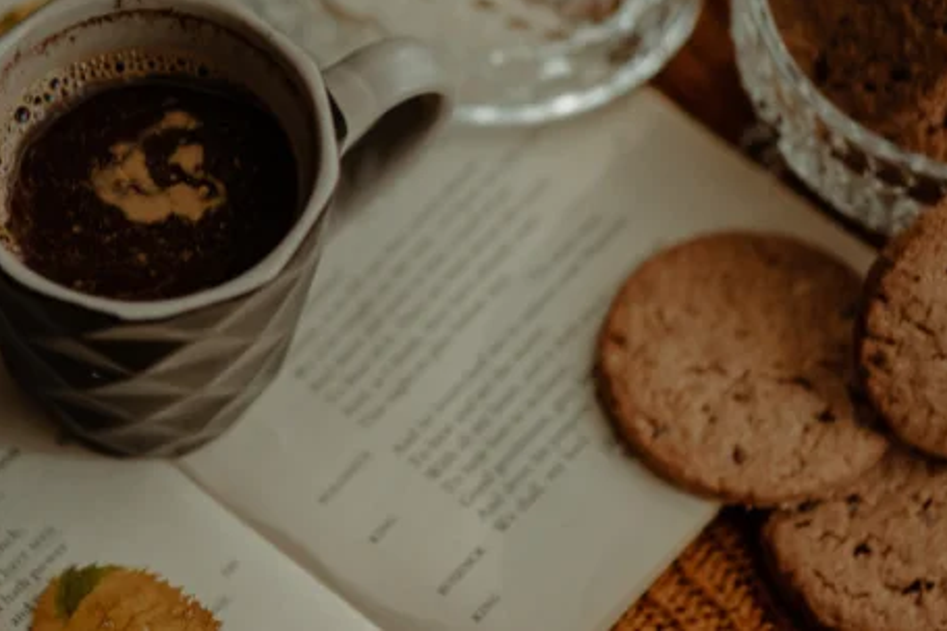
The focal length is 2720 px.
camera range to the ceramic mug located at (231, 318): 54.6 cm
